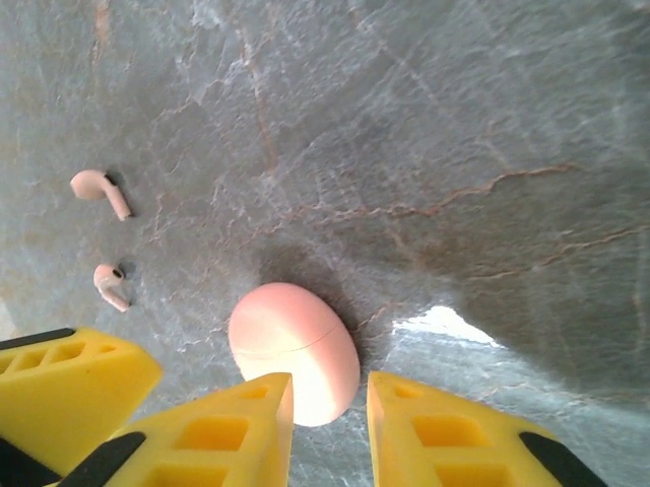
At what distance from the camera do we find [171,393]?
0.833 feet

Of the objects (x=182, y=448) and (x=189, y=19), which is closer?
(x=182, y=448)

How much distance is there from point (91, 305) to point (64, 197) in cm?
8.9

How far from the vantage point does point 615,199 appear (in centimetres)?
7.1

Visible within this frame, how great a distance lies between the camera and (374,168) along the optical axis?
0.10 meters

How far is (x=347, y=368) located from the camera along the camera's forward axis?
11.7cm

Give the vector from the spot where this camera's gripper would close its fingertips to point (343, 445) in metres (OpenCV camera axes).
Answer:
(0.005, 0.044, 0.059)

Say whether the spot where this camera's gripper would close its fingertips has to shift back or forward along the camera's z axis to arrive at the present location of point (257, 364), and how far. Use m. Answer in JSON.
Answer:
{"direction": "forward", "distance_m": 0.035}

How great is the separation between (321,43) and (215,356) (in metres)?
0.15

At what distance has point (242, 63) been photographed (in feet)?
0.38

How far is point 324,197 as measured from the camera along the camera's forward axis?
11.4cm

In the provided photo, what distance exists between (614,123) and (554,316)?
0.133 ft

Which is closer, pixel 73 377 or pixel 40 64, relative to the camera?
pixel 73 377

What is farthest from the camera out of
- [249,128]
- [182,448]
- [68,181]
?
[68,181]

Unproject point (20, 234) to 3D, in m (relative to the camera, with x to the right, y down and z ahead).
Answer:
(-0.283, -0.005, 0.361)

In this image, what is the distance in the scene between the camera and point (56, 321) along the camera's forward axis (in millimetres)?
393

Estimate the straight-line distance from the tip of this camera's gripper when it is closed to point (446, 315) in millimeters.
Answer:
35

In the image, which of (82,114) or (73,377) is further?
(82,114)

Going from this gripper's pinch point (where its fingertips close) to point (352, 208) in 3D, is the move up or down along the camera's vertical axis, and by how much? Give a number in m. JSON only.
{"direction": "up", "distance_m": 0.044}

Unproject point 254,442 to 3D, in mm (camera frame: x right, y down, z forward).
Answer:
(-11, 31, 61)

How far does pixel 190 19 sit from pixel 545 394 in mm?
145

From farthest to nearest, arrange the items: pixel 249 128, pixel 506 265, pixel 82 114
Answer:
pixel 82 114 > pixel 249 128 > pixel 506 265

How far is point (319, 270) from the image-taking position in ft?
0.42

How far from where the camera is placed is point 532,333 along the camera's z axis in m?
0.09

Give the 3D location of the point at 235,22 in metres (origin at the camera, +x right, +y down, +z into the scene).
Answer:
(-0.027, -0.062, 0.113)

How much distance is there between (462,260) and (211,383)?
0.537ft

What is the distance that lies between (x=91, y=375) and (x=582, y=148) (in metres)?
0.15
